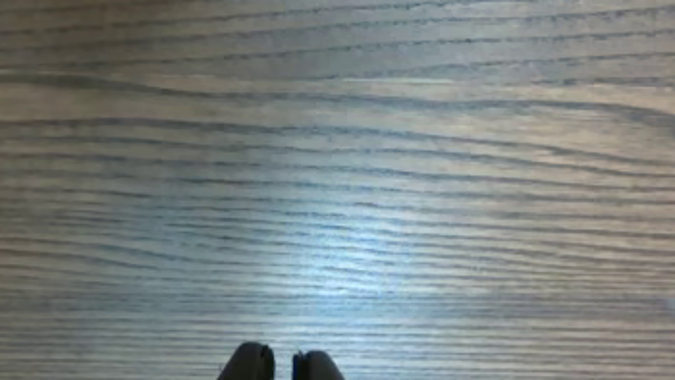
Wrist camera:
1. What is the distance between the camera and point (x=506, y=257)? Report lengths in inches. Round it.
8 in
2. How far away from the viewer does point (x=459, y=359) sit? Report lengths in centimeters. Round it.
22 cm
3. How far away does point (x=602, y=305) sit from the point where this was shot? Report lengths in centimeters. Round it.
22 cm
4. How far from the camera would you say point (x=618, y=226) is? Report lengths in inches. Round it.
8 in
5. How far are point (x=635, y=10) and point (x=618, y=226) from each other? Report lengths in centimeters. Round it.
7 cm
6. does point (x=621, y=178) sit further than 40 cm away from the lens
no
